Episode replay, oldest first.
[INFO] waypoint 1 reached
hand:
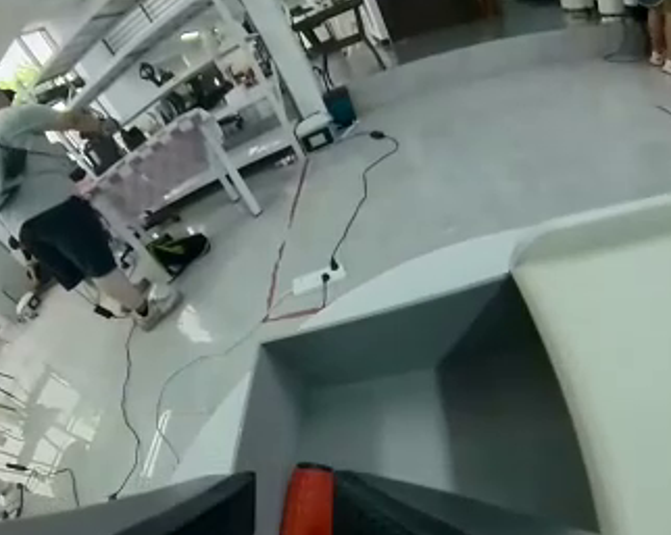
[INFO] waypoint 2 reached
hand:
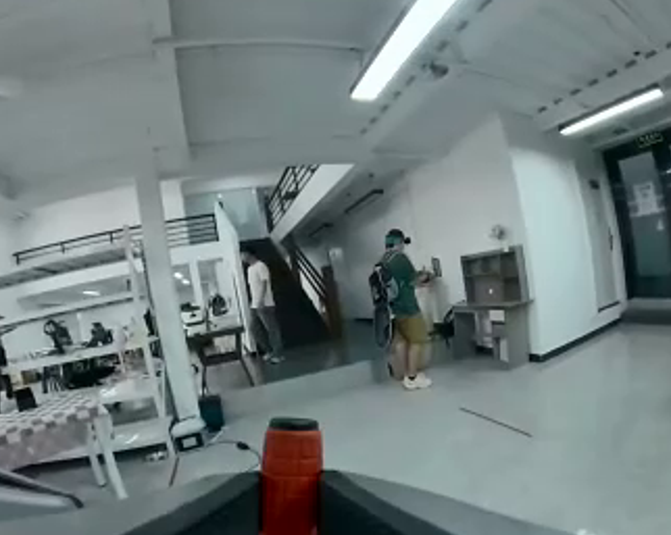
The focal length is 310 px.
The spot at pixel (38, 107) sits 5.5 feet from the camera.
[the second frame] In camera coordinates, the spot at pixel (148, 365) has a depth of 7.3 feet.
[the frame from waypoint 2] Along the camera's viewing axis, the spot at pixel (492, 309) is 10.8 feet out.
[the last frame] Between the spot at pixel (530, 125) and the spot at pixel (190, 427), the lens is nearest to the spot at pixel (190, 427).
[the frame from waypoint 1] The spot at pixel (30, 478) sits 3.4 feet from the camera.
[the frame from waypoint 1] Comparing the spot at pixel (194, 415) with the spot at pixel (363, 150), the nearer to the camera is the spot at pixel (194, 415).
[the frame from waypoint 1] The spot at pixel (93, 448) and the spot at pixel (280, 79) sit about 9.7 feet from each other.
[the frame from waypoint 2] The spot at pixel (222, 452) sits 7.1 feet from the camera.
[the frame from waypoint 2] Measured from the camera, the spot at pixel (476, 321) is 12.8 feet away.
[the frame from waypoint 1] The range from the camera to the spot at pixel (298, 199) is 6.5 feet.
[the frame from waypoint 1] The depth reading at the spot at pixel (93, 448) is 3.5 feet.
